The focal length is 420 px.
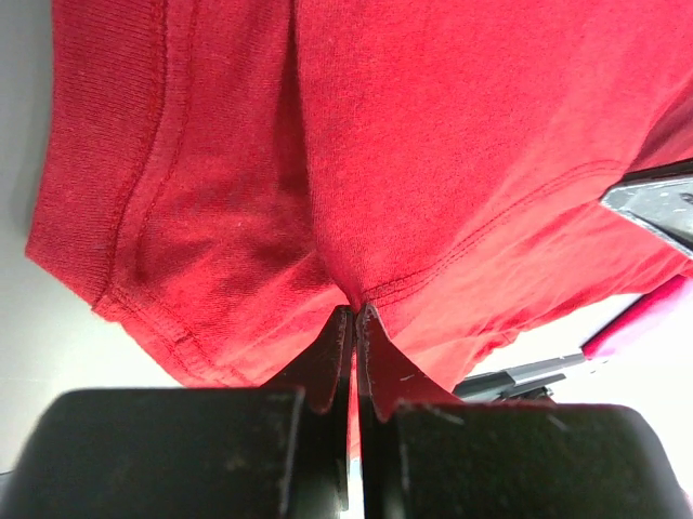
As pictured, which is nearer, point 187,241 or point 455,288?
point 187,241

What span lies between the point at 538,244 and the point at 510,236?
3.9cm

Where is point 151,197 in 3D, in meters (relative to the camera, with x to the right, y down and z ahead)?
(-0.052, -0.016, 0.110)

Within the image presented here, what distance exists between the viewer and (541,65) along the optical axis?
14.2cm

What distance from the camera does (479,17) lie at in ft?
0.39

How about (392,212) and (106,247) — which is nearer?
(106,247)

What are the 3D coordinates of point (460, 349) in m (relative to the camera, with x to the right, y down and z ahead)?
(0.083, 0.069, 0.324)

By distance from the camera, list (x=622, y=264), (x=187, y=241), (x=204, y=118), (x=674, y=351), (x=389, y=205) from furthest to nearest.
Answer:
(x=674, y=351), (x=622, y=264), (x=389, y=205), (x=187, y=241), (x=204, y=118)

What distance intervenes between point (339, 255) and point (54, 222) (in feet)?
0.27

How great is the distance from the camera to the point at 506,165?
0.540ft

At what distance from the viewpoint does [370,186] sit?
138 millimetres

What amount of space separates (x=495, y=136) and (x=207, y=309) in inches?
4.72

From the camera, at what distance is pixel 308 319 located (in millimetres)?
189

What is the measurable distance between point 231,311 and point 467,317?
0.591 ft

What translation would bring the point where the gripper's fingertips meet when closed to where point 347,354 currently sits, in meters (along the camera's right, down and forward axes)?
(-0.002, 0.003, -0.048)

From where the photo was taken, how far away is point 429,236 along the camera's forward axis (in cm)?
16.4

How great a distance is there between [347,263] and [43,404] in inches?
4.95

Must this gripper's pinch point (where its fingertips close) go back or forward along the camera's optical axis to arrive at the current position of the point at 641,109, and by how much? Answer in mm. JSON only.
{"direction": "forward", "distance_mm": 36}

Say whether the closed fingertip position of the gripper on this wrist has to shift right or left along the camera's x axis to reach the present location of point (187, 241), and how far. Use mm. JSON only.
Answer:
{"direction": "left", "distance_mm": 50}

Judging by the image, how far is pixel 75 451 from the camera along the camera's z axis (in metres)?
0.03

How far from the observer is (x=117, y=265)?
0.380ft

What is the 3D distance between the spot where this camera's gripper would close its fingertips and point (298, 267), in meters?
0.03

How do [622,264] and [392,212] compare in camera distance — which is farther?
[622,264]

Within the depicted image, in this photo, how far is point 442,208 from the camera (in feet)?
0.53

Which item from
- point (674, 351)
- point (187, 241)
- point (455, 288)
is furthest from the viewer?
point (674, 351)

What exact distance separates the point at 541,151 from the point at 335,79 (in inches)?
4.24

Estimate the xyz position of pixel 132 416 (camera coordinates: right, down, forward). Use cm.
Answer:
(-1.7, 1.2, 3.3)
